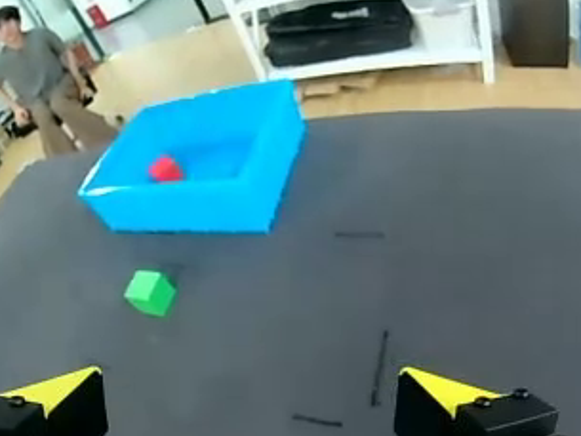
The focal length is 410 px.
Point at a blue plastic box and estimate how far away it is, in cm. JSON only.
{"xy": [237, 136], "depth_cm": 49.8}
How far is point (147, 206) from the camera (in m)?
0.405
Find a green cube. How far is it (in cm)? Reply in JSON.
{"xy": [153, 296], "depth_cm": 35.1}
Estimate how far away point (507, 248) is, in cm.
27.9
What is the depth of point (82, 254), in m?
0.480
